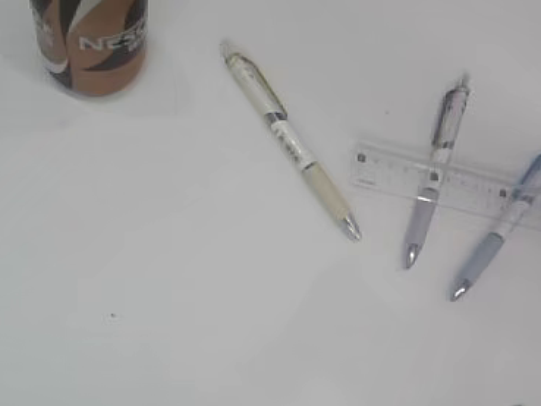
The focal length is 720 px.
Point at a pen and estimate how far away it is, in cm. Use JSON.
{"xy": [247, 74], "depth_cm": 45.0}
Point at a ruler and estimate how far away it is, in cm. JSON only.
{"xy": [383, 170], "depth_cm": 47.0}
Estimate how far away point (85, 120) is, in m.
0.420
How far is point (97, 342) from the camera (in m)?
0.394
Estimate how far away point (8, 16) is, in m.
0.420
